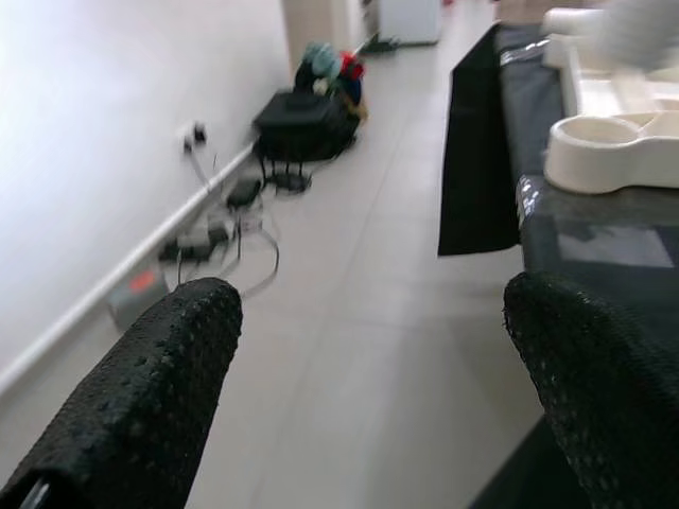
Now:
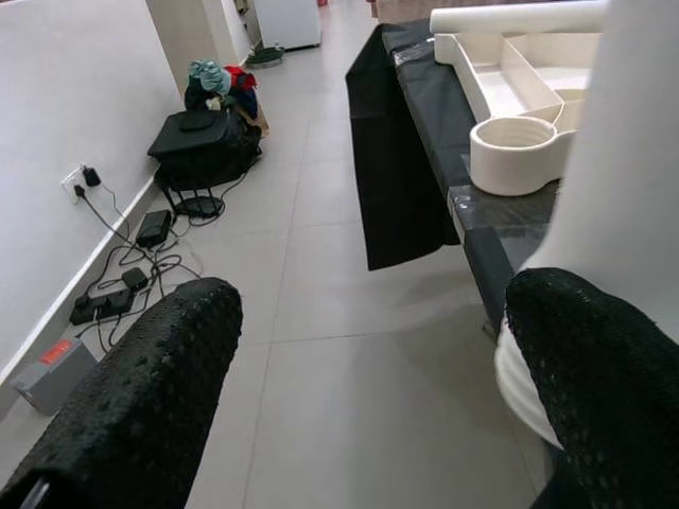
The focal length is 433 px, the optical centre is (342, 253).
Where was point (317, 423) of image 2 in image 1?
[352, 400]
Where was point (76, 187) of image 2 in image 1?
[186, 140]
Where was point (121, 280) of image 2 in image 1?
[206, 231]
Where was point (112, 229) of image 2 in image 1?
[208, 185]
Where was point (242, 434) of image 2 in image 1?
[281, 391]
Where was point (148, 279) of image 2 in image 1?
[229, 234]
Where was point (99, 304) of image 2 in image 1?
[183, 248]
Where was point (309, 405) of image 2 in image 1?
[348, 381]
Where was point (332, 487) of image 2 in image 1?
[353, 462]
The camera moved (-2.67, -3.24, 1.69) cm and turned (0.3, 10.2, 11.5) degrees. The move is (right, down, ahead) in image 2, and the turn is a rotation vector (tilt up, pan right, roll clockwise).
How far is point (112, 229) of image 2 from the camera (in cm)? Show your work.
Match in image 1: (208, 185)
Lens distortion: small
With the camera's turn undone = (208, 185) rotated by (-0.3, -10.2, -11.5) degrees = (106, 220)
Shift in y = 220 - 229 = -9 px, too small to triangulate
Depth ~ 152.0 cm
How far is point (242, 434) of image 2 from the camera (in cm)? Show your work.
Match in image 1: (281, 391)
Lens distortion: small
With the camera's turn undone = (281, 391) rotated by (-0.3, -10.2, -11.5) degrees = (231, 416)
Shift in y = 416 - 434 = -18 px
Pixels from centre = 416 - 253 = 163 px
Depth = (focal length * move down - pixels from centre * move ahead) / shift = (433 * (-3.24) - 163 * 1.69) / (-18) = (-1402.92 - 275.47) / (-18) = -1678.39 / (-18) = 93.2 cm
